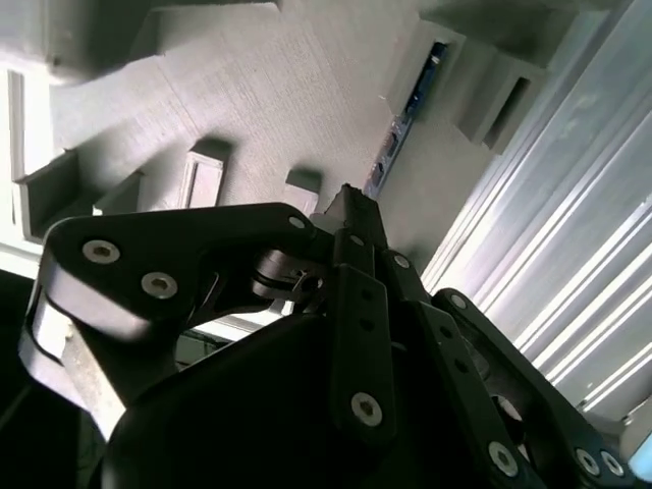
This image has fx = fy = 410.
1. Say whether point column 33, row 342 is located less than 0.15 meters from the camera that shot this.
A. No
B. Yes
B
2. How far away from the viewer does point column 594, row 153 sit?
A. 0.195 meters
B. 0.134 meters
A
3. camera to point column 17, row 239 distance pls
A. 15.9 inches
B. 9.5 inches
B
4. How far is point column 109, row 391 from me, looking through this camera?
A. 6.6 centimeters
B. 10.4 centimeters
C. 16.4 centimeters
A
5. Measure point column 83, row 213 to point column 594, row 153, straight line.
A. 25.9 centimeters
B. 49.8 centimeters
A
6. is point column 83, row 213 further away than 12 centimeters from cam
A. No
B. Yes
B
